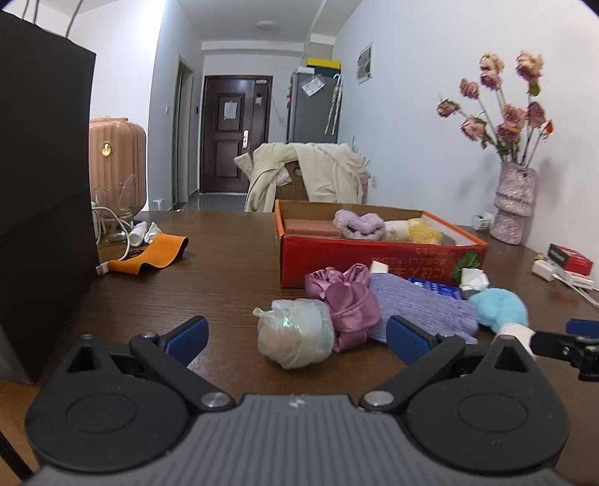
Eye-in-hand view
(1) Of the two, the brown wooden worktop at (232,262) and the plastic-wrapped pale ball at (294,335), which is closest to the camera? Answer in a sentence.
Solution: The plastic-wrapped pale ball is nearer the lens.
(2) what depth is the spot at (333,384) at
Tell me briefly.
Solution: 8.3 inches from the camera.
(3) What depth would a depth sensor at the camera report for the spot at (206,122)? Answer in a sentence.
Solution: The camera is 168.3 inches from the spot at (206,122).
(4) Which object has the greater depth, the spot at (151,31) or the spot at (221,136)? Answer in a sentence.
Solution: The spot at (221,136), it's more distant.
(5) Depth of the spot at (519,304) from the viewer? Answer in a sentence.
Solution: The depth is 10.7 inches.
